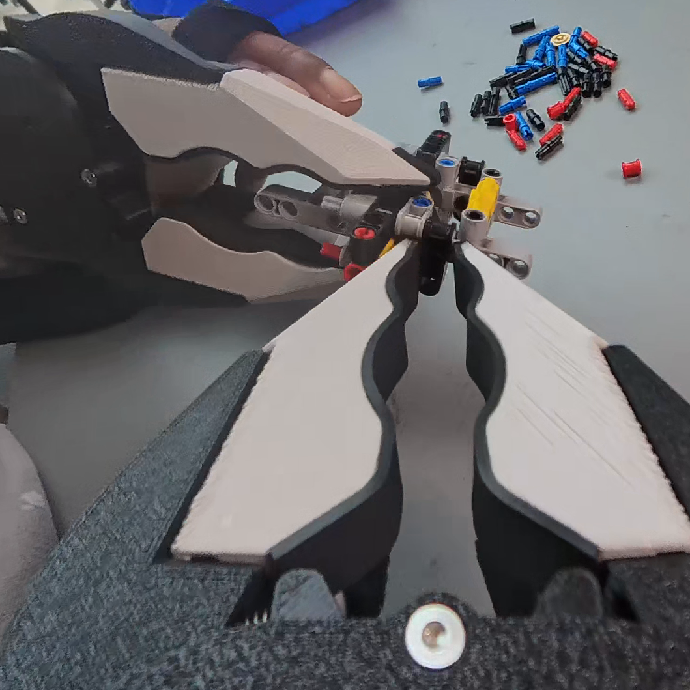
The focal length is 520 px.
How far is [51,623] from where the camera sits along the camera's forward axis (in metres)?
0.07

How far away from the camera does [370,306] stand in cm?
10.7

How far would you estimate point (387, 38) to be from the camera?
0.39 m

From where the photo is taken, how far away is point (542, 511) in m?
0.07

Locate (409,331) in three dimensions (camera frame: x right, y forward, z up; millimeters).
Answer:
(31, 236, 7)

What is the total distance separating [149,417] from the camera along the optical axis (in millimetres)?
284

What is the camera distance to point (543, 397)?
0.08 metres

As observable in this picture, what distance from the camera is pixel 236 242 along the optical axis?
0.19 metres

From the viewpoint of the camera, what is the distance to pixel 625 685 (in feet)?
0.15

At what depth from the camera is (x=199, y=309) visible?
314 mm
